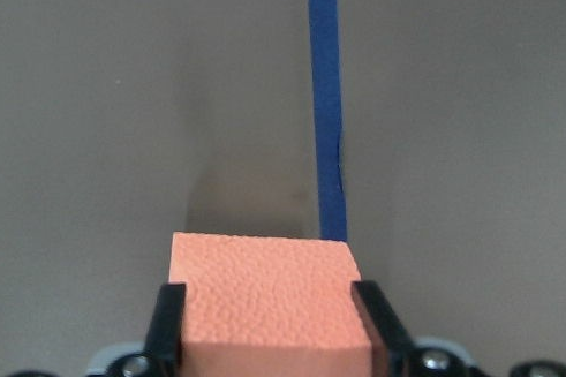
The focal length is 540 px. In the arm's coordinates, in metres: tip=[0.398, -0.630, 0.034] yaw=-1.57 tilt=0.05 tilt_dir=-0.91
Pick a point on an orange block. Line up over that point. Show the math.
Orange block: at (269, 309)
Going straight down, the gripper lands at: (268, 313)
Offset right in the image ≈ -0.001 m
Offset up in the image ≈ 0.009 m
Image right, in the arm's axes = (cos(yaw), sin(yaw)) = (cos(-1.57), sin(-1.57)) = (0.001, -1.000)
Image up, in the arm's axes = (-sin(yaw), cos(yaw)) = (1.000, 0.001)
Move = offset right × image right + offset up × image up = -0.001 × (0.001, -1.000) + 0.009 × (1.000, 0.001) = (0.009, 0.001) m
Target = tip + move = (0.398, -0.630) + (0.009, 0.001) = (0.407, -0.629) m
Distance to move = √(0.009² + 0.001²) = 0.009 m
Lined up before the move (within 0.02 m)? 0.009 < 0.02, so yes
